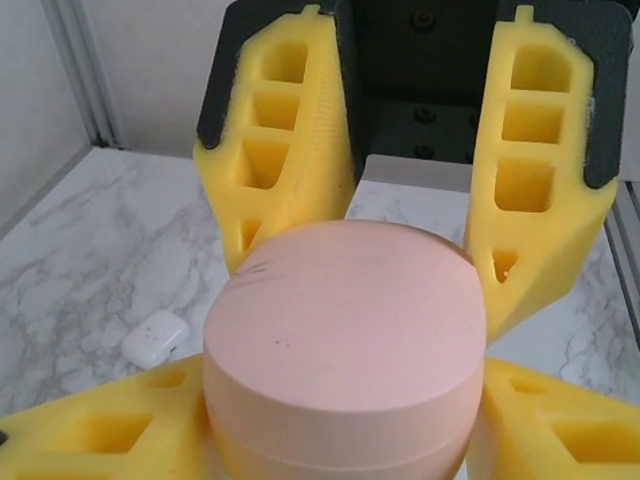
which is nearer, the point at x=557, y=420 or the point at x=245, y=127
A) the point at x=557, y=420 B) the point at x=245, y=127

A

Report the depth value at the point at x=179, y=86.
A) 163.2 cm B) 76.7 cm C) 36.0 cm D) 347.6 cm

B

what is distance of the point at x=63, y=46 to the camera
A) 73.2 cm B) 40.8 cm

A

